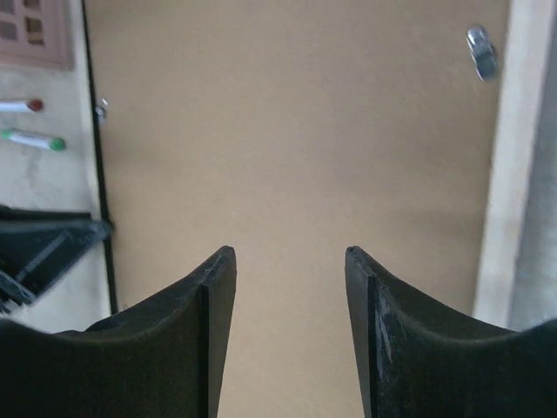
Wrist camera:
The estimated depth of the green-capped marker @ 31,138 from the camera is forty-one centimetres.
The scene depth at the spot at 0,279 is twenty-nine centimetres.
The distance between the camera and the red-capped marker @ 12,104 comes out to forty-two centimetres.
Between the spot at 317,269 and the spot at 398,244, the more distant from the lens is the spot at 317,269.
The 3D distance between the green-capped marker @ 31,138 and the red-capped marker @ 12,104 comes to five centimetres.
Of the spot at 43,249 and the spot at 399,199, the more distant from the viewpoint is the spot at 43,249.
